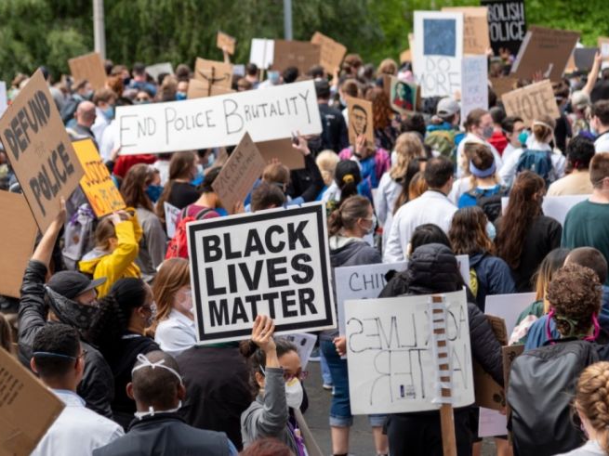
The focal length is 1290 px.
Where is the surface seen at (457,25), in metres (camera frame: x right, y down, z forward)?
(1.98, -2.61, 16.70)

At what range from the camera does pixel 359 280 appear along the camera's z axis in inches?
290

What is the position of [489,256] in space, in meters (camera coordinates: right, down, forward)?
(1.12, 0.17, 7.85)

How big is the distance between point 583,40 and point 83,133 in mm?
21910

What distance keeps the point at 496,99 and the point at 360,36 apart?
1955 centimetres

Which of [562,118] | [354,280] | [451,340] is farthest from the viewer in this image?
[562,118]

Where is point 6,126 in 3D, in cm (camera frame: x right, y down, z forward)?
(-155, -53, 668)

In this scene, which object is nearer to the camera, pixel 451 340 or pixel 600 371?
pixel 600 371

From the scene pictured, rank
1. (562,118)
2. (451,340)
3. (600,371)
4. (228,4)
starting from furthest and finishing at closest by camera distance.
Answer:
1. (228,4)
2. (562,118)
3. (451,340)
4. (600,371)

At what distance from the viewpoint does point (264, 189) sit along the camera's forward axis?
28.5ft

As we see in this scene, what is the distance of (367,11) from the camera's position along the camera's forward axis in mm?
34984

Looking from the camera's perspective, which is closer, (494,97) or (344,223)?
(344,223)

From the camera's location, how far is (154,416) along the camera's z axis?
4.71 meters

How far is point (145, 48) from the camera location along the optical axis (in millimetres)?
33792

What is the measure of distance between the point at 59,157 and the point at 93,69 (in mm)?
14140

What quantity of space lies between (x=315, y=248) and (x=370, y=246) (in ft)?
8.44

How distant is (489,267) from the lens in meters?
7.77

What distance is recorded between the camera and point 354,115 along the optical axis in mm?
13022

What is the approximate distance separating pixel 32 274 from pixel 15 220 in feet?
1.82

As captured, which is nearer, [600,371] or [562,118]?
[600,371]

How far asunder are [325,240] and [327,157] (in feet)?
20.3

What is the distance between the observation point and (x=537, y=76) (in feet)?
59.4

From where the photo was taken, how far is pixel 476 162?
376 inches
